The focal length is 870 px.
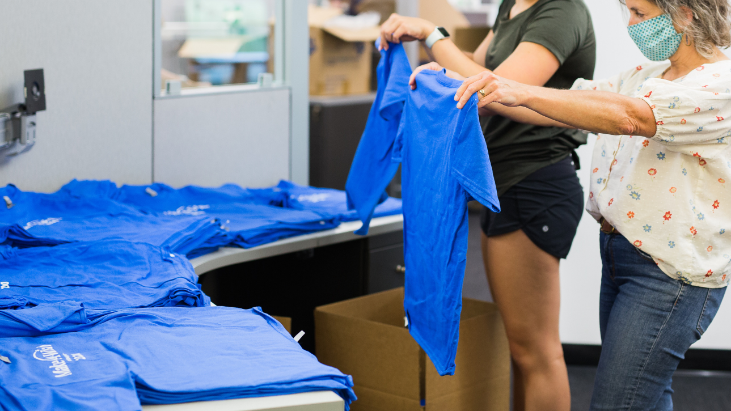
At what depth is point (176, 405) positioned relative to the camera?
1.16 meters

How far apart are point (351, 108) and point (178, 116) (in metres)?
1.32

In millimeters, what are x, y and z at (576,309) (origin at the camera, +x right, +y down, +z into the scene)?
(767, 377, 3156)

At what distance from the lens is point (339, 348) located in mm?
2019

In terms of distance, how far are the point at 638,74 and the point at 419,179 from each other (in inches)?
18.3

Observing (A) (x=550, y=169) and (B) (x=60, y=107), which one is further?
(B) (x=60, y=107)

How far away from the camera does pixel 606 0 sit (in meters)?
2.94

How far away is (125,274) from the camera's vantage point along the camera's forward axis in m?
1.62

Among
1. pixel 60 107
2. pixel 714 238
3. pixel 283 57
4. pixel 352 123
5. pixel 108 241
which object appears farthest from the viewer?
pixel 352 123

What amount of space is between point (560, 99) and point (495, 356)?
0.79m

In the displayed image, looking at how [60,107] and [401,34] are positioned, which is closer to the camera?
[401,34]

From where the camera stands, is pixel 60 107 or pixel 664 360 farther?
pixel 60 107

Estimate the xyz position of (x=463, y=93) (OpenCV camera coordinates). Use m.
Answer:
(0.17, -0.19, 1.48)

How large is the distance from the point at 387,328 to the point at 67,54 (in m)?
1.09

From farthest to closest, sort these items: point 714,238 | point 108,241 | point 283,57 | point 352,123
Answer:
1. point 352,123
2. point 283,57
3. point 108,241
4. point 714,238

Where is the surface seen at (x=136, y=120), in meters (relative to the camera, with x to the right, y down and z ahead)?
(-0.62, -0.23, 2.41)

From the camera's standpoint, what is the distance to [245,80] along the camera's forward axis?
9.82 feet

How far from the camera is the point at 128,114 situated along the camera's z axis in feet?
7.83

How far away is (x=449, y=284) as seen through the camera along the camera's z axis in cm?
157

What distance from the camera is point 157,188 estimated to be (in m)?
2.32

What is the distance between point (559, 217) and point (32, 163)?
1.31 meters

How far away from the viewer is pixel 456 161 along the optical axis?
1529mm

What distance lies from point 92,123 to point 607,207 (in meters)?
1.40
